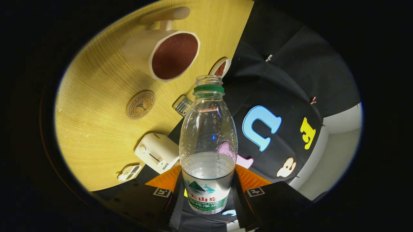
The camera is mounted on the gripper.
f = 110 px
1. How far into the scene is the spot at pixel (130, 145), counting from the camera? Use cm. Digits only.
31.2
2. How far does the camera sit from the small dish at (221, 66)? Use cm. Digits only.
51.8
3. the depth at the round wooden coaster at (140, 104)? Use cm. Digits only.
25.3
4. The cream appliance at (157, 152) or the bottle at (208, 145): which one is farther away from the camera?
cream appliance
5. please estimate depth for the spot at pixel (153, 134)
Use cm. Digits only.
36.1
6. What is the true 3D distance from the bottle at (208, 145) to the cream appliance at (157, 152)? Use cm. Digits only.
31.4
